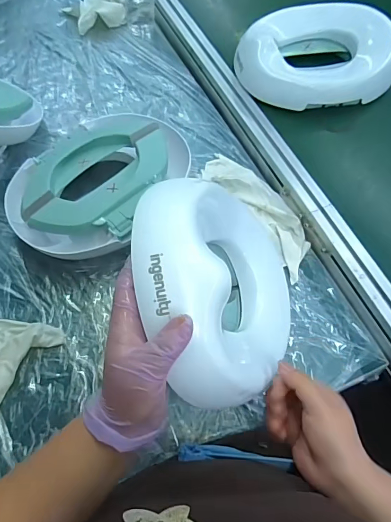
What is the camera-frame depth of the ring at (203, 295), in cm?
39.8
